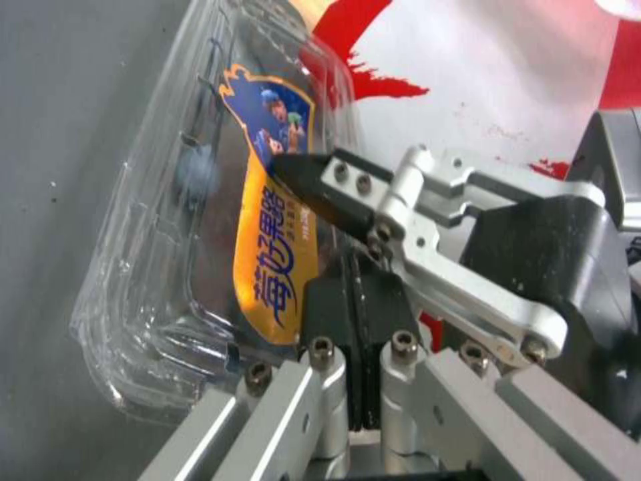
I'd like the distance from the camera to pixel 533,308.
0.108 m.

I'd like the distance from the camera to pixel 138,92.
0.148 m.

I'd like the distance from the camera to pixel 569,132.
0.164 m.

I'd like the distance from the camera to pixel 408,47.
0.227 m.

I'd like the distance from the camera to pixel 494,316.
0.113 m.

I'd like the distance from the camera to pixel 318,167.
0.158 m.

